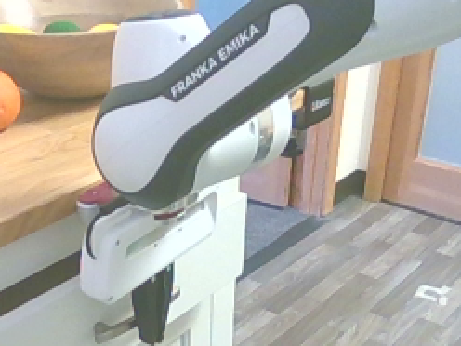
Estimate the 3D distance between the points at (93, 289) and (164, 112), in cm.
22.1
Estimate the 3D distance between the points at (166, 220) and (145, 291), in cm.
8.6
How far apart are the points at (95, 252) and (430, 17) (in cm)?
34.9
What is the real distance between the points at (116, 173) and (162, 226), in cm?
18.1
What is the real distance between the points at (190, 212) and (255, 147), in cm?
18.8
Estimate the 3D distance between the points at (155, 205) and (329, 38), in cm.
18.8
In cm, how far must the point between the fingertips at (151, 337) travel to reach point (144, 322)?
2.9
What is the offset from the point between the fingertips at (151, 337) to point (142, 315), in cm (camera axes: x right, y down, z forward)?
-1.0, -2.7, -2.7
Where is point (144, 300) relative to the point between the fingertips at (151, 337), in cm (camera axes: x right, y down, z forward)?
-0.8, -4.4, -4.3
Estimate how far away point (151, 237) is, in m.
0.716
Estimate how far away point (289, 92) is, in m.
0.471
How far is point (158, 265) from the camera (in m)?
0.737
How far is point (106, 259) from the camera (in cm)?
66.3
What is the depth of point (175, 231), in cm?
74.5
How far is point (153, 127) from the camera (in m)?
0.522
